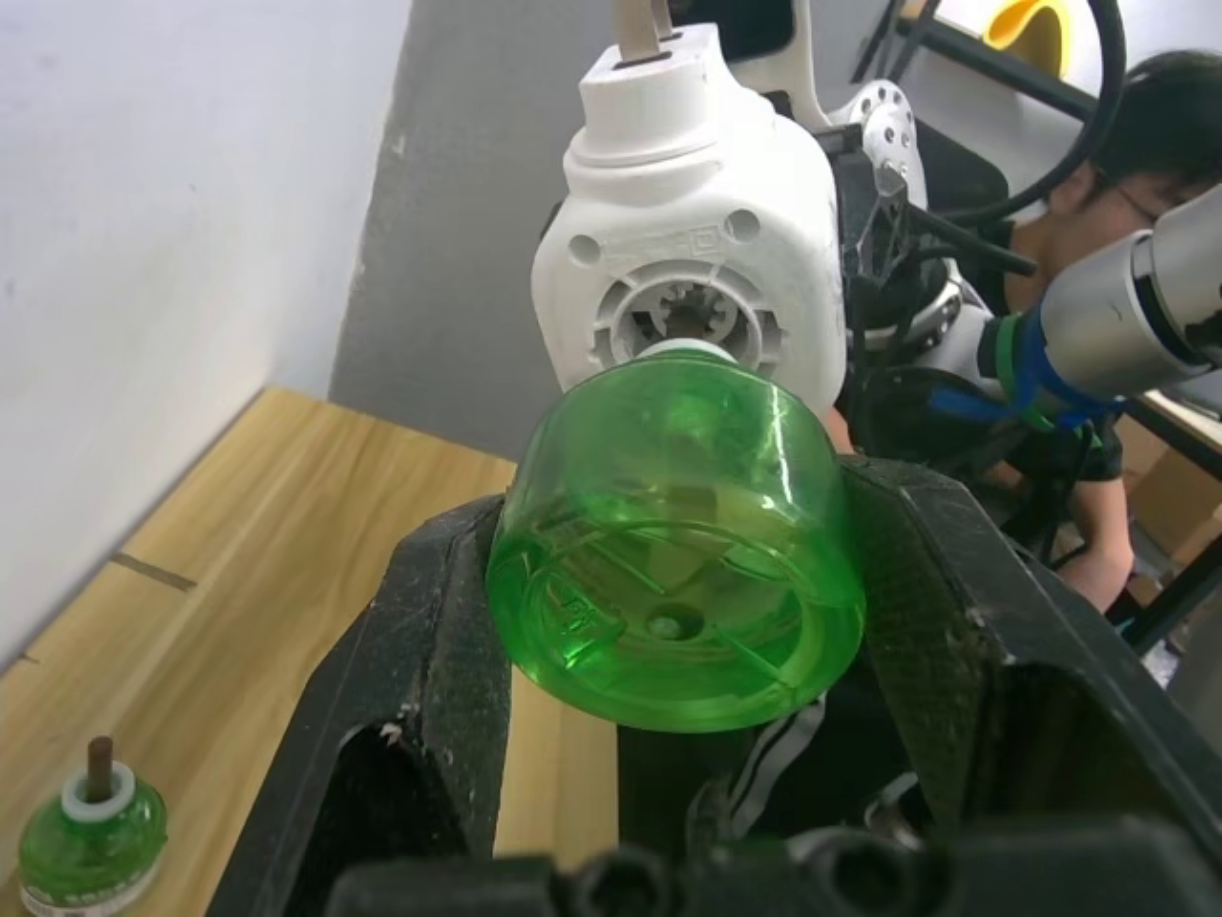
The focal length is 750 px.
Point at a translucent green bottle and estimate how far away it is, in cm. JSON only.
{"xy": [674, 556], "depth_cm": 8.6}
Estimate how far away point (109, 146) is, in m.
0.27
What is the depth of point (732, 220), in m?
0.13
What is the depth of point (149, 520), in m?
0.41
